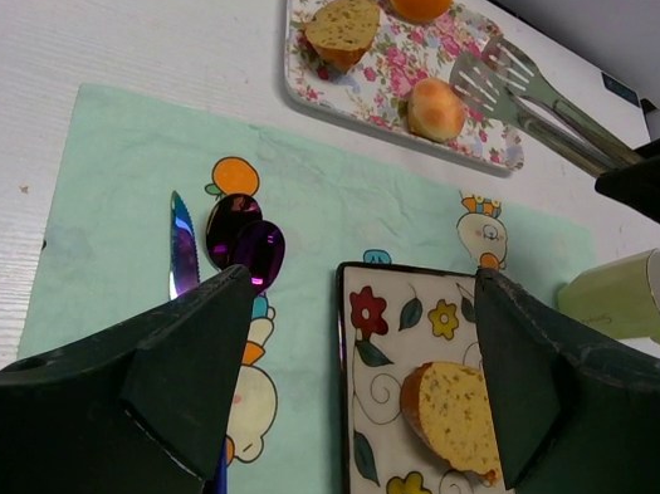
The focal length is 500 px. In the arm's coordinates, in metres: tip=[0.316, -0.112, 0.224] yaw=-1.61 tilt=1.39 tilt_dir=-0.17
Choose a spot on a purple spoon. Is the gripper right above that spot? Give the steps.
Purple spoon: pixel (244, 240)
Going straight down, the gripper lands at: (172, 370)
Offset right in the image ≈ 0.026 m
Offset up in the image ≈ 0.086 m
Image right, in the arm's axes = (cos(yaw), sin(yaw)) = (cos(-1.61), sin(-1.61)) = (-0.039, -0.999)
Image up, in the arm's axes = (-sin(yaw), cos(yaw)) = (0.999, -0.039)
Move = offset right × image right + offset up × image up = 0.026 × (-0.039, -0.999) + 0.086 × (0.999, -0.039) = (0.085, -0.029) m
New position = tip + move = (0.316, -0.112) + (0.085, -0.029) = (0.401, -0.141) m
Distance to move = √(0.085² + (-0.029)²) = 0.090 m
Lined up (within 0.02 m)? 0.090 ≥ 0.02, so no
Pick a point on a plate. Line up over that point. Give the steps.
Plate: pixel (362, 331)
Going straight down, the gripper lands at: (172, 370)
Offset right in the image ≈ 0.128 m
Offset up in the image ≈ 0.041 m
Image right, in the arm's axes = (cos(yaw), sin(yaw)) = (cos(-1.61), sin(-1.61)) = (-0.039, -0.999)
Image up, in the arm's axes = (-sin(yaw), cos(yaw)) = (0.999, -0.039)
Move = offset right × image right + offset up × image up = 0.128 × (-0.039, -0.999) + 0.041 × (0.999, -0.039) = (0.036, -0.129) m
New position = tip + move = (0.316, -0.112) + (0.036, -0.129) = (0.352, -0.241) m
Distance to move = √(0.036² + (-0.129)²) = 0.134 m
Already lined up (within 0.02 m)? 0.134 ≥ 0.02, so no
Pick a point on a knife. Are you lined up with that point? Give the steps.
Knife: pixel (182, 249)
Going straight down, the gripper lands at: (172, 370)
Offset right in the image ≈ -0.009 m, after correcting for the viewing angle (in raw pixels, the point is right of the landing spot)
Offset up in the image ≈ 0.077 m
Image right, in the arm's axes = (cos(yaw), sin(yaw)) = (cos(-1.61), sin(-1.61)) = (-0.039, -0.999)
Image up, in the arm's axes = (-sin(yaw), cos(yaw)) = (0.999, -0.039)
Move = offset right × image right + offset up × image up = -0.009 × (-0.039, -0.999) + 0.077 × (0.999, -0.039) = (0.077, 0.006) m
New position = tip + move = (0.316, -0.112) + (0.077, 0.006) = (0.393, -0.106) m
Distance to move = √(0.077² + 0.006²) = 0.077 m
Lined up (within 0.02 m)? 0.077 ≥ 0.02, so no
